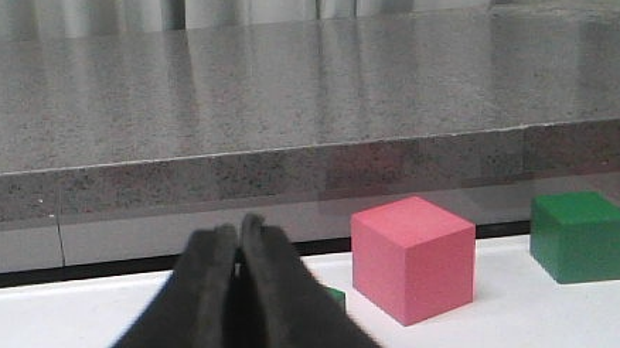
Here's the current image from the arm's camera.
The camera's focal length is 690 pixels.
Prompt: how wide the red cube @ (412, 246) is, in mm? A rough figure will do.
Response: ~82 mm

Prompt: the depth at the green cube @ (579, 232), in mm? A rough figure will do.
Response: ~490 mm

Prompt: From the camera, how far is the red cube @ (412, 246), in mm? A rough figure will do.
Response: ~452 mm

